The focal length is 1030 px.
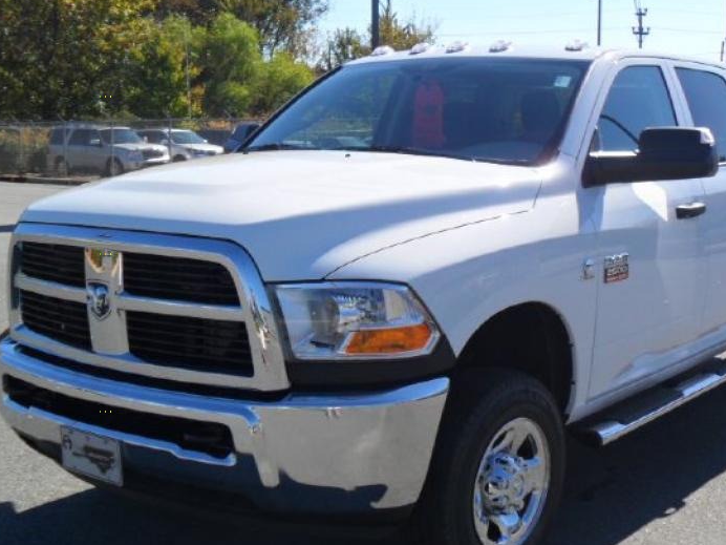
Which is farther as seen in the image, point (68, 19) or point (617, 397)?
point (68, 19)

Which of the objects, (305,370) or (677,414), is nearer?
(305,370)

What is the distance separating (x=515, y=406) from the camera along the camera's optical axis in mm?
3557

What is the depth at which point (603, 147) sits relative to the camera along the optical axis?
4336 mm

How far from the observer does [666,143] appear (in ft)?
13.3

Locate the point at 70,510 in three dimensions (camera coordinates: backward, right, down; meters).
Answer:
(-4.50, -1.26, 1.03)

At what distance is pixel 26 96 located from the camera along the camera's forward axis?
127 feet

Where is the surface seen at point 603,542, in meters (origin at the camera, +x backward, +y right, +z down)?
(-4.17, 0.99, 1.11)

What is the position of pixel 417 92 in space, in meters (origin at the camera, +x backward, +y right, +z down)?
(-4.73, 0.25, -0.82)

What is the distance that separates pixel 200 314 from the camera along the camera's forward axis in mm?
3209

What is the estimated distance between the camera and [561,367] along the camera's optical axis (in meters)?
4.01

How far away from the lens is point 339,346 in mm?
3111

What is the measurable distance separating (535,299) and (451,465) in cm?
70

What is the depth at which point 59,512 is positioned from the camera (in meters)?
4.48

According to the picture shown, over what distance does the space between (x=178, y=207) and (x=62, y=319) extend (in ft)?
2.17

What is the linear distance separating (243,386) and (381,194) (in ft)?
2.68

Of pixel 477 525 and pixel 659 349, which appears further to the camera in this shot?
pixel 659 349

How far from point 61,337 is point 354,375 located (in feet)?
4.04

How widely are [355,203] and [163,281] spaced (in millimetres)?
667

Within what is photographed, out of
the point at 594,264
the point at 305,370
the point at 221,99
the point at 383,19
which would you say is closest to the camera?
the point at 305,370

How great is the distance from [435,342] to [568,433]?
1.75 meters

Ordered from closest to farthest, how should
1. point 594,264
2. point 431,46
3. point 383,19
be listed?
point 594,264
point 431,46
point 383,19

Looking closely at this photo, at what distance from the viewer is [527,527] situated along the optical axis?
379 centimetres
